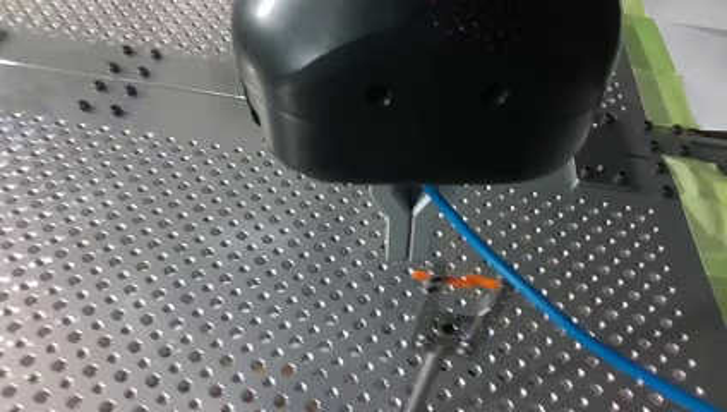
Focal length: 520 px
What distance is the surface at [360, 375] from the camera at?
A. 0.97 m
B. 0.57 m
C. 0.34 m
C

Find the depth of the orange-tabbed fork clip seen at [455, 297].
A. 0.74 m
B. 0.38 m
B

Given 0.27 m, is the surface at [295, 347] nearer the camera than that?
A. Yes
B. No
B

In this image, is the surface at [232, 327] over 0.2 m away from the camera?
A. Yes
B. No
A

